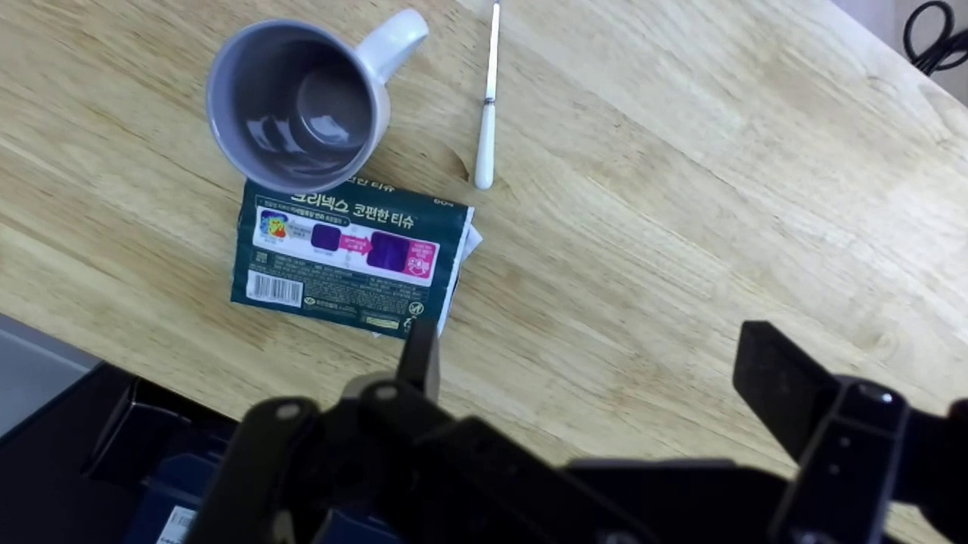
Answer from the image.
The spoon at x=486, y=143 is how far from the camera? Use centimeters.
Approximately 41 centimeters.
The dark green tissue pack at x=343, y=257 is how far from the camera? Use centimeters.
Approximately 40 centimeters.
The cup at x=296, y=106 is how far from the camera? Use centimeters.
Approximately 38 centimeters.
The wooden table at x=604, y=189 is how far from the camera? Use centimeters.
Approximately 42 centimeters.
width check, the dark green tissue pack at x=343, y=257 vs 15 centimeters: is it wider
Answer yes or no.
no
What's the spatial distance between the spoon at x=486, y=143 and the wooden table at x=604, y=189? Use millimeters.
Around 97 millimeters.
